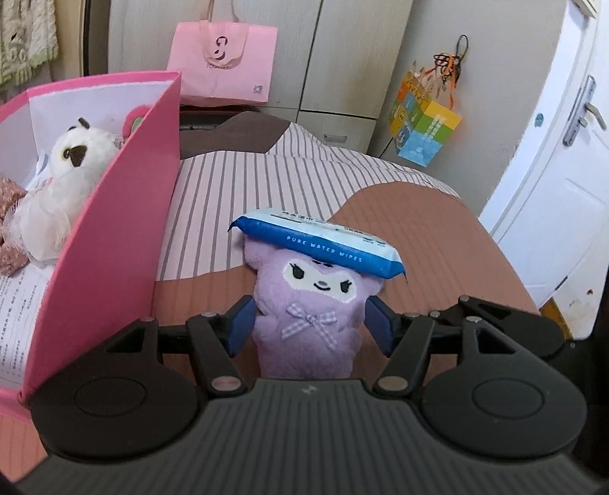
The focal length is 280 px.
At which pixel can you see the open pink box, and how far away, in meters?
[125, 213], 0.113 meters

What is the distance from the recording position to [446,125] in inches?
25.52

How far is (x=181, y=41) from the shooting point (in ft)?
2.046

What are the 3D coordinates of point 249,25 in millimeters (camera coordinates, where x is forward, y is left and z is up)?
(660, 171, 618)

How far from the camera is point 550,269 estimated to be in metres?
0.877

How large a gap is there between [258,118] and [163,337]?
47.0cm

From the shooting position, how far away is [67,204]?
0.433 ft

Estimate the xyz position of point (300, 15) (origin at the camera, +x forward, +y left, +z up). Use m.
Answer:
(0.725, 0.023, 0.714)

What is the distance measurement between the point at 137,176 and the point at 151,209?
0.141 ft

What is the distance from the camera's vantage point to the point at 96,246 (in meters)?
0.081

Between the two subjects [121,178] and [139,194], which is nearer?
[121,178]

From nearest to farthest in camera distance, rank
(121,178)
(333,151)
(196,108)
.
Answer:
1. (121,178)
2. (333,151)
3. (196,108)

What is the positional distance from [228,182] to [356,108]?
0.911 metres

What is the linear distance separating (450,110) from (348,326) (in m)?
0.688

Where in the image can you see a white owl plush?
(57, 190)

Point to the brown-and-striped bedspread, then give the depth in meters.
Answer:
(437, 243), 0.290 meters

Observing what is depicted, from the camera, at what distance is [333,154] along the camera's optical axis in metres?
0.476

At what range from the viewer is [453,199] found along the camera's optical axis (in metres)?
0.388

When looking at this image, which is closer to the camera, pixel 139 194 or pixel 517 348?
pixel 517 348

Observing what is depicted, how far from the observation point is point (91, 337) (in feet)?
0.230
